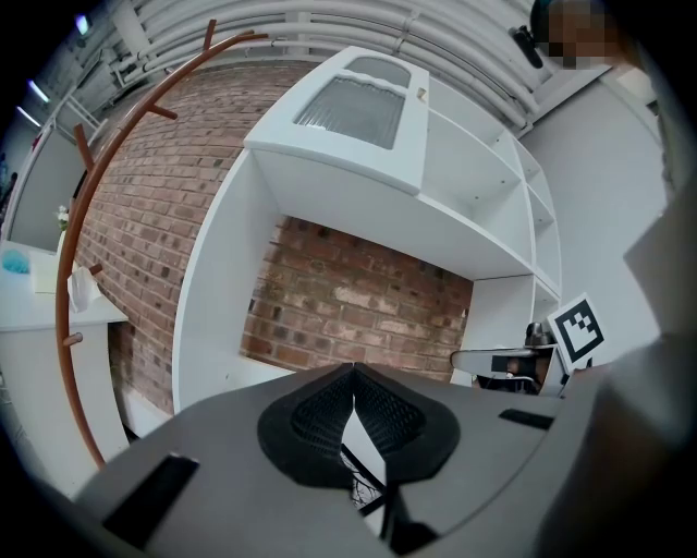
further back: point (239, 243) or point (440, 322): Point (440, 322).
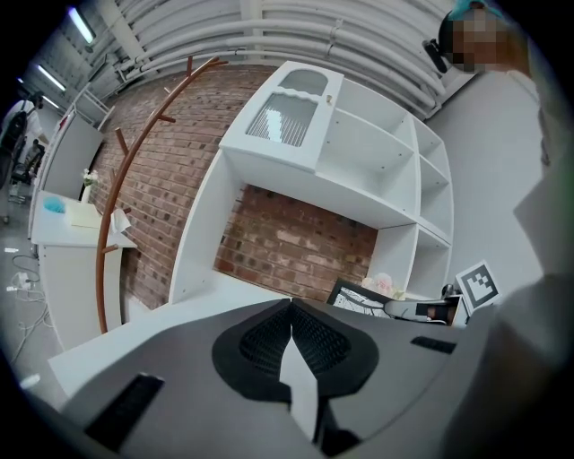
further back: point (347, 133) or point (338, 295): Point (347, 133).
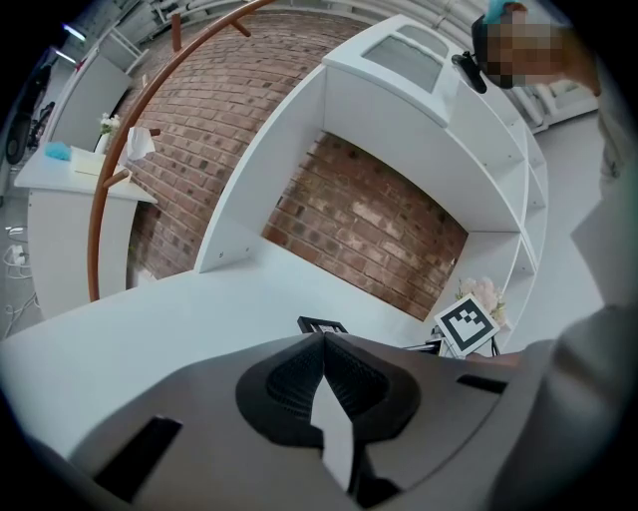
further back: point (274, 354) or point (247, 232): Point (247, 232).
